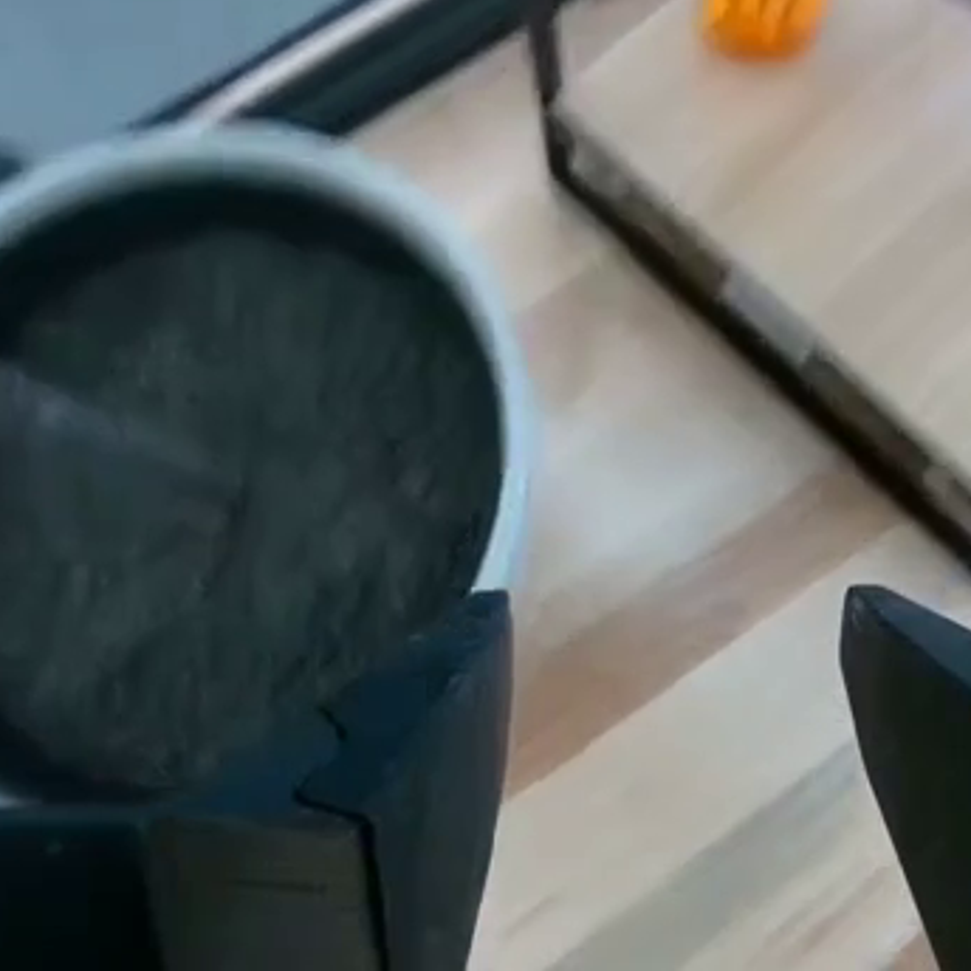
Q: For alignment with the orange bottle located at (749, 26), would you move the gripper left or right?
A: right
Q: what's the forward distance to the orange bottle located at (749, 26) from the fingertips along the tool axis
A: 8.2in
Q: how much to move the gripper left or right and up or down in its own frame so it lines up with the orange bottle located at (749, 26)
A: right 1.4in and up 3.5in
